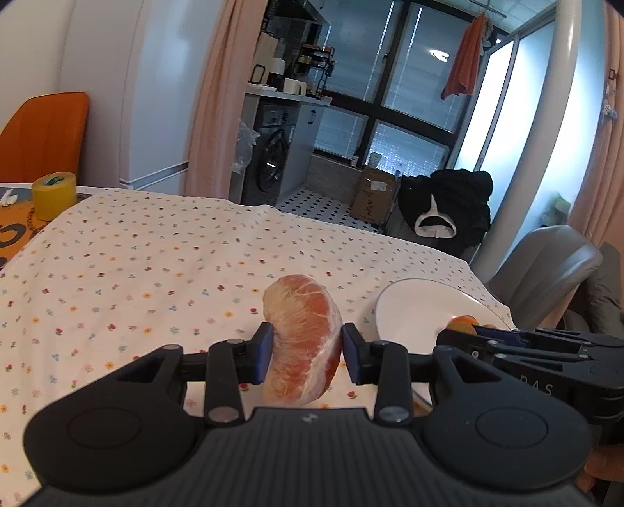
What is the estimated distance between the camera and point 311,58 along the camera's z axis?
2.238 metres

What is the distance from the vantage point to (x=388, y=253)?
471 millimetres

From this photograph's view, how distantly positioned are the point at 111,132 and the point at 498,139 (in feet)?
6.422

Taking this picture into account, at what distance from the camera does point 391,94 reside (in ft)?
7.543

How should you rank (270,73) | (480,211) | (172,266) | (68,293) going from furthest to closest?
1. (270,73)
2. (480,211)
3. (172,266)
4. (68,293)

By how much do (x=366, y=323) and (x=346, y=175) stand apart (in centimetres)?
253.3

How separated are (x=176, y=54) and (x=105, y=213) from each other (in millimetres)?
727

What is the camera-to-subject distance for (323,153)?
273.6 cm

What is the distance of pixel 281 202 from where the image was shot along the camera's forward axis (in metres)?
2.395

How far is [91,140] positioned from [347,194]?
2315mm

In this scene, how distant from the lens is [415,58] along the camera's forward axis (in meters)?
2.064

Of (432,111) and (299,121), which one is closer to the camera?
(299,121)

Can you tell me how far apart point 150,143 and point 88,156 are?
0.824ft

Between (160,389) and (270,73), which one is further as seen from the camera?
(270,73)

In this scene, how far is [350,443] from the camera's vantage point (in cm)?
5.0

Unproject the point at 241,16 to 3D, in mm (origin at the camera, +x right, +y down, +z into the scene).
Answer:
(-267, -962, 814)

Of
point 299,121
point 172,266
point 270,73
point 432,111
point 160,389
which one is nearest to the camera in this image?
point 160,389

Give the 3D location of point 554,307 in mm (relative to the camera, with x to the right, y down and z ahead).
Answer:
(816, 156, 702)

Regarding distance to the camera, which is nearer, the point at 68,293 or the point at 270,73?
the point at 68,293

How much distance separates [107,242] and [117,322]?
5.52 inches

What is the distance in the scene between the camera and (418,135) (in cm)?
238.6

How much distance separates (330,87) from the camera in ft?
8.040

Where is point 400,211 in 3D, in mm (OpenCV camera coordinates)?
(378, -209, 1163)
